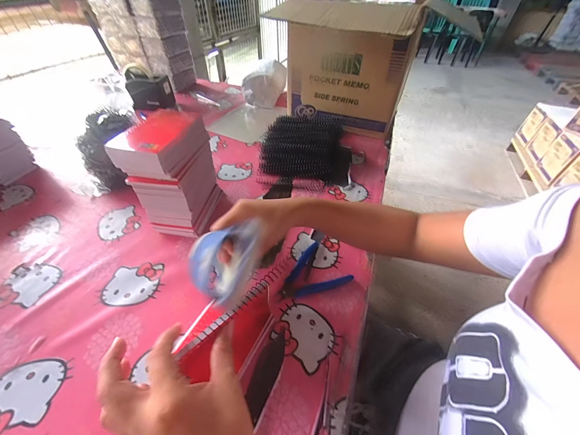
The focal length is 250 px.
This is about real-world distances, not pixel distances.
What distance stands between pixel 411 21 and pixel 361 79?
14.1cm

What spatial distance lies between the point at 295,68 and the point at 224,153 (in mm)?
301

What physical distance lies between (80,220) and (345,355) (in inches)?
20.62

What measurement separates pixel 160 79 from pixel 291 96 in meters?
0.421

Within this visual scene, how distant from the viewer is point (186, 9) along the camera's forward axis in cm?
177.5

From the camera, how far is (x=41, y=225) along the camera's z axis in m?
0.463

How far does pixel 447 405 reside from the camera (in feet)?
0.690

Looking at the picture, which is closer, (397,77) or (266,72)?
(397,77)

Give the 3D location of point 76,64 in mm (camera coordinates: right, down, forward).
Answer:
(-1268, -909, 1476)

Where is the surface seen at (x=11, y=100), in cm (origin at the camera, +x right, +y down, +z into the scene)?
(-135.7, -57.0, 121.0)

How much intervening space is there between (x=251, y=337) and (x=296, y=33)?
0.648 m

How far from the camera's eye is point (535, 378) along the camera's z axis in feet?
0.532

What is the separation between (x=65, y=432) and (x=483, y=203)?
2220 mm

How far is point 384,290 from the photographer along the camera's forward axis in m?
1.299

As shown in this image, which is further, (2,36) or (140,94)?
(2,36)

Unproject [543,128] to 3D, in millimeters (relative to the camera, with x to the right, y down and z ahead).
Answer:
(1965, -692, 1925)

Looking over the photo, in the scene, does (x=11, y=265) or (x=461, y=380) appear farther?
(x=11, y=265)

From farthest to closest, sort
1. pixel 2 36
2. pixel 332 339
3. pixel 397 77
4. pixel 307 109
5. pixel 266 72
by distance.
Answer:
pixel 2 36, pixel 266 72, pixel 307 109, pixel 397 77, pixel 332 339

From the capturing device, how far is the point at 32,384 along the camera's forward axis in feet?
0.952

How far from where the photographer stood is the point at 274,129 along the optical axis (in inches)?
24.54

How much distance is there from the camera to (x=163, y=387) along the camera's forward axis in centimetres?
17.5

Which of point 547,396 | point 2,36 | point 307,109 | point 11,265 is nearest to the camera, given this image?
point 547,396

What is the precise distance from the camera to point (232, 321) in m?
0.248
